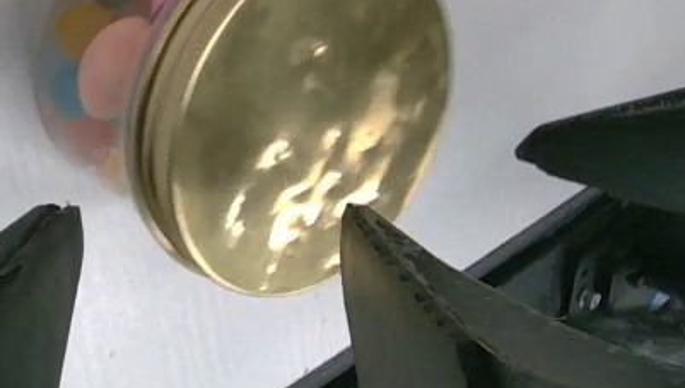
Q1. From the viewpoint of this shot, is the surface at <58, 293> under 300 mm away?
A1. yep

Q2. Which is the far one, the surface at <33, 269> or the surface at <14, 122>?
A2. The surface at <14, 122>, I'd say.

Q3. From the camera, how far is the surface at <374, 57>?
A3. Somewhere near 159 mm.

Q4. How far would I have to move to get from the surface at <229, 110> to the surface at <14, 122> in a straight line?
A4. Roughly 72 mm.

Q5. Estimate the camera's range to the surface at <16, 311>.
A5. About 96 mm.

